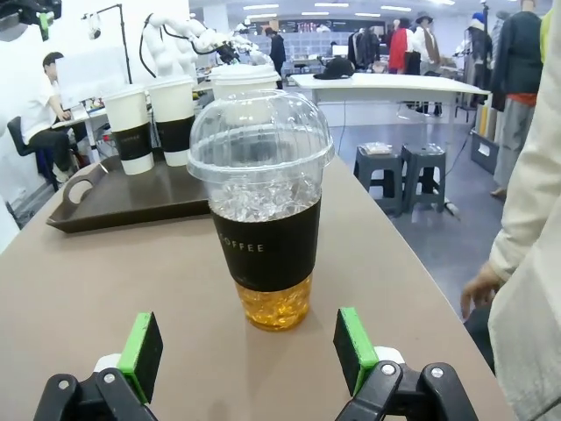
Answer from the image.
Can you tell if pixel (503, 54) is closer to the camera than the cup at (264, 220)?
no
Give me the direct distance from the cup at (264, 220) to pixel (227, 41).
That's roughly 227.8 cm.
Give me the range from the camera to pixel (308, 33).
I'd estimate 515.1 cm.
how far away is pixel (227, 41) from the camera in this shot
203.0 cm.
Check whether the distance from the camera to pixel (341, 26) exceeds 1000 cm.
no
